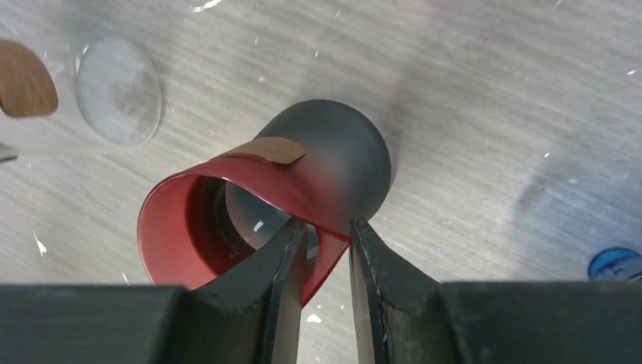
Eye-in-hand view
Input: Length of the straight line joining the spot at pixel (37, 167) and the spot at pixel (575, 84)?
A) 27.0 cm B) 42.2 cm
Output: B
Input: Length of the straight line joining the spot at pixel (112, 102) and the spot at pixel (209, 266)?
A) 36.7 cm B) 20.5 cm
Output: B
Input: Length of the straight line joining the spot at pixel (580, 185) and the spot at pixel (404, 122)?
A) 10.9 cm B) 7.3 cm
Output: A
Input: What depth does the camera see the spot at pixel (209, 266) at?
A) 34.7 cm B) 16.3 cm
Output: B
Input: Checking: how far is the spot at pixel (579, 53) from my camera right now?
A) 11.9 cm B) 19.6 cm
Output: B
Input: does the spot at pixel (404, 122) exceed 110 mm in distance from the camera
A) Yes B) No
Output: A
